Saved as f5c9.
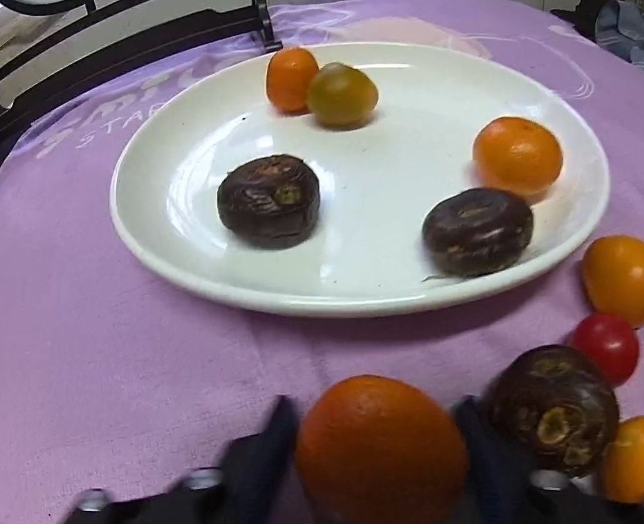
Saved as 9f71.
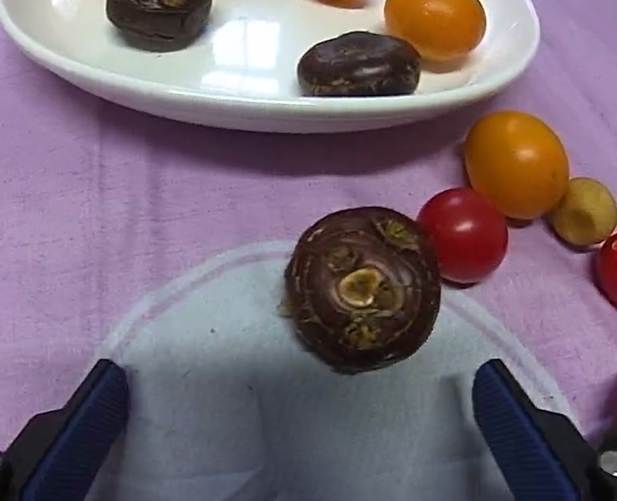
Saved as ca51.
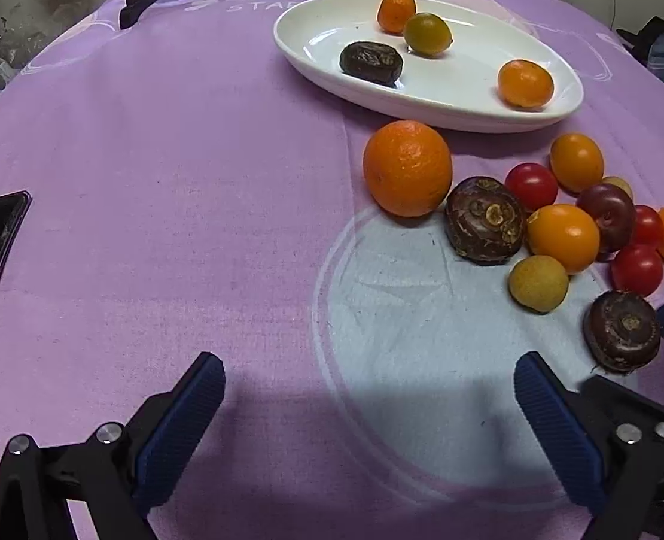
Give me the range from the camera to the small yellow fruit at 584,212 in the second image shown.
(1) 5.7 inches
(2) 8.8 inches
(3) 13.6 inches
1
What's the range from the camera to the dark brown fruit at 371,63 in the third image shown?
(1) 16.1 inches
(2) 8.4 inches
2
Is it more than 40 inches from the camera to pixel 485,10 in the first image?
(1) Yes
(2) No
2
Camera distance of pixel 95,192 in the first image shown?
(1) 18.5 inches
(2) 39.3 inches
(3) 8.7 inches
3
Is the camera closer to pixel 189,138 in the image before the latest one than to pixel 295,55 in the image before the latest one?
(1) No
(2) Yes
2
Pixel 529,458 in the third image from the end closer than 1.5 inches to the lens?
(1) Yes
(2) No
2
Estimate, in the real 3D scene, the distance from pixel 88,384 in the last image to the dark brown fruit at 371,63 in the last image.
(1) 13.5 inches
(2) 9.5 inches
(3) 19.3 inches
2
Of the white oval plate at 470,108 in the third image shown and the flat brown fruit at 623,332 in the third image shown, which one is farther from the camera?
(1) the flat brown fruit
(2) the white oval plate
2
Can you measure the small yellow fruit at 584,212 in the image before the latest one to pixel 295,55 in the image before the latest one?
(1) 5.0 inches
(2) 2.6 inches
1
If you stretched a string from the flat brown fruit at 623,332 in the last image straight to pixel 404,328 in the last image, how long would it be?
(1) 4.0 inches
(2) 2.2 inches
1
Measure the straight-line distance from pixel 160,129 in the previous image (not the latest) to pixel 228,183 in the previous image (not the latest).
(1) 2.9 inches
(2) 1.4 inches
2
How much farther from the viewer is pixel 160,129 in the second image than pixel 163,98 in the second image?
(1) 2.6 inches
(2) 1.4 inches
2
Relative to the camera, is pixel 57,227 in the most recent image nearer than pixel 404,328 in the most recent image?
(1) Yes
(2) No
2
